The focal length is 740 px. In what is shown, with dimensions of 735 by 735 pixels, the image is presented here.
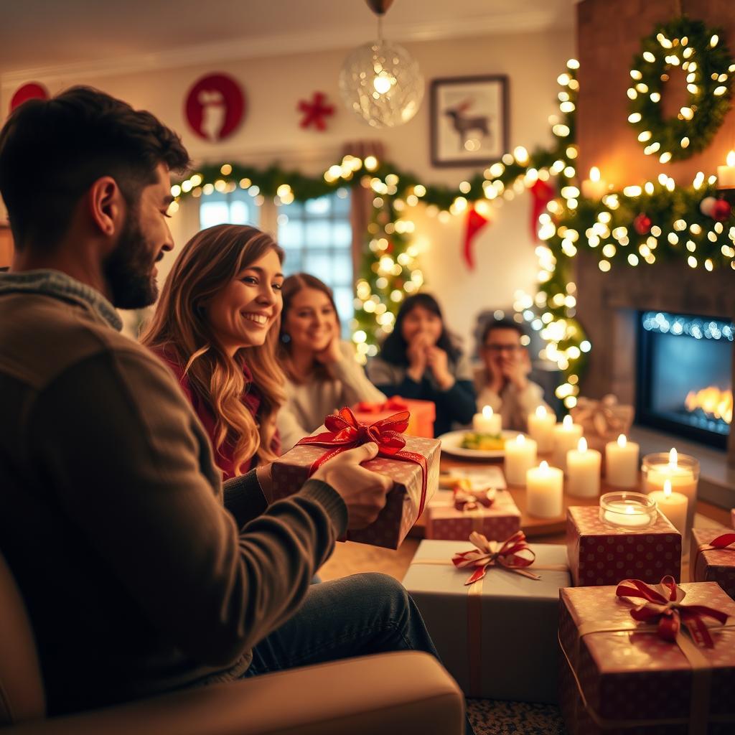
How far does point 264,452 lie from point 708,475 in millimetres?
2037

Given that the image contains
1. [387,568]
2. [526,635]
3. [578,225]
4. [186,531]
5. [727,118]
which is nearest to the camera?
[186,531]

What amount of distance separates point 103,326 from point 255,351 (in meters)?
1.12

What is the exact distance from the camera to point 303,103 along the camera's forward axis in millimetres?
5387

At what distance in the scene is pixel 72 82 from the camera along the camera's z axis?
616cm

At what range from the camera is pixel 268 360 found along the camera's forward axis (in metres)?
2.00

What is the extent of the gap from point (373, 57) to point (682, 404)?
2.27 meters

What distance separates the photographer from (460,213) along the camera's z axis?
5.22 m

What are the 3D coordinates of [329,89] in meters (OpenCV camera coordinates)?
(-0.28, -2.02, 5.37)

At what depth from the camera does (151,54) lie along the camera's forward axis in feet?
18.4

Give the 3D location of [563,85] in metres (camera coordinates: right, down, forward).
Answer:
(1.12, -1.61, 4.20)

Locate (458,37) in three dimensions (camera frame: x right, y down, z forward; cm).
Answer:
(62, -226, 505)

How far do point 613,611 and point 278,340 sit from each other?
176cm

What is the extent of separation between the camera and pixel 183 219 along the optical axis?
19.6 ft

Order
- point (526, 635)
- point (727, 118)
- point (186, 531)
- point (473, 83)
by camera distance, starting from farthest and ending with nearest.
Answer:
1. point (473, 83)
2. point (727, 118)
3. point (526, 635)
4. point (186, 531)

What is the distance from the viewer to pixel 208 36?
17.1 ft

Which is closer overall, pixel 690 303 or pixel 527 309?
pixel 690 303

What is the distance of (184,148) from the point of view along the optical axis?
3.53 ft

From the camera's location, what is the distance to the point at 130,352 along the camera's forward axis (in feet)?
2.73

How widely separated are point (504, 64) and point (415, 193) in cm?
103

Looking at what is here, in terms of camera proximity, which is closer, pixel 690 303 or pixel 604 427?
pixel 604 427

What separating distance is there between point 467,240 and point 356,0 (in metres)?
1.69

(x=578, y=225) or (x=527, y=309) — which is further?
(x=527, y=309)
